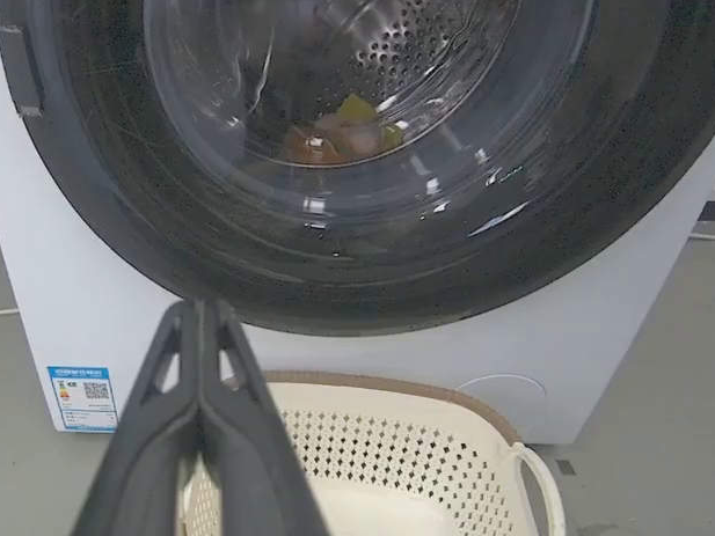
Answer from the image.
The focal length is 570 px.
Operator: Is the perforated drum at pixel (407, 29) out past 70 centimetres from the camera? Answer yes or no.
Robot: no
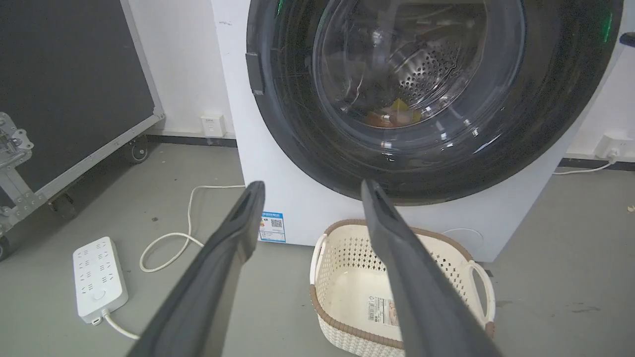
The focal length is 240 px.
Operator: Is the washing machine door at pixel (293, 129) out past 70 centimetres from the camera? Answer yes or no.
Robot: no
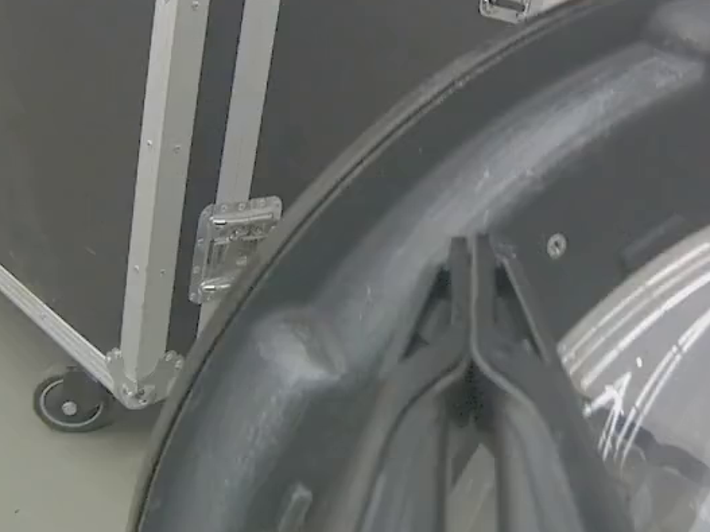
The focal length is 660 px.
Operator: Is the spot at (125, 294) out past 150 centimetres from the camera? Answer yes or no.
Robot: no
